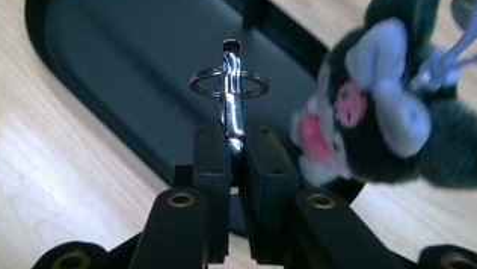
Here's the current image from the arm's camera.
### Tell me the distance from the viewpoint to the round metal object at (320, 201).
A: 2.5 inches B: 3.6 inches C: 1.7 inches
B

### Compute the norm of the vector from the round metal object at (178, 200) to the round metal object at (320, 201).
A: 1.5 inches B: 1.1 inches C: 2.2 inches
A

